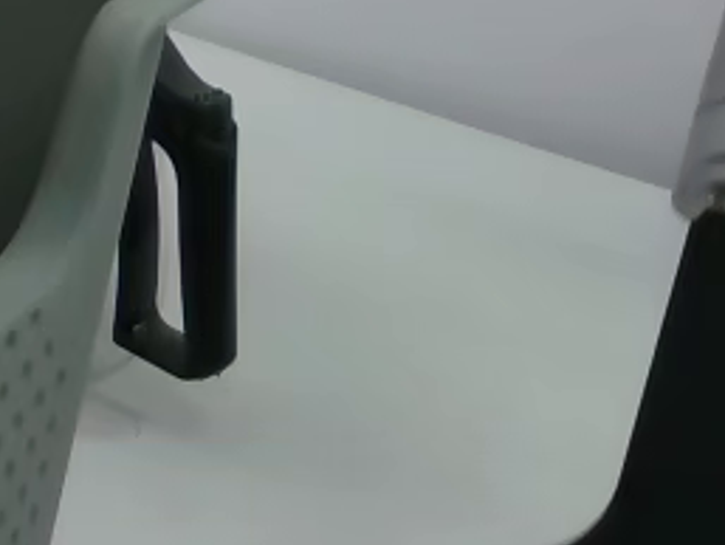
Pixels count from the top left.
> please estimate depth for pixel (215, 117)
0.516 meters.
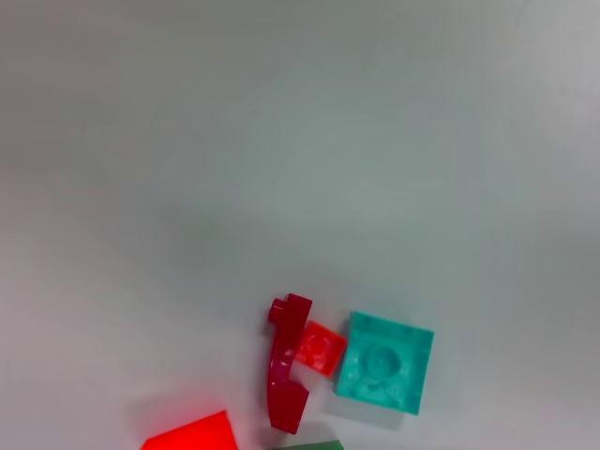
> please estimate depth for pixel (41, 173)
0.222 meters.
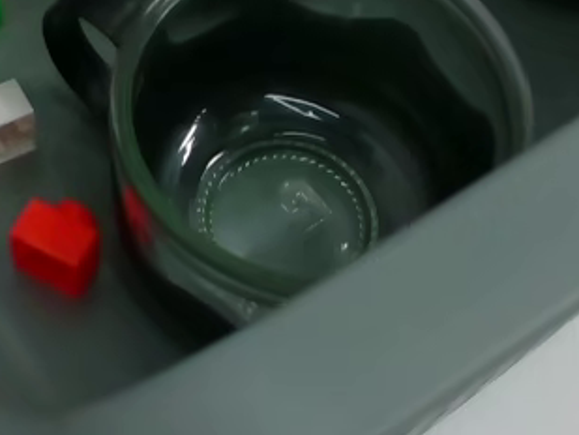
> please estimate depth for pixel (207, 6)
0.221 meters.
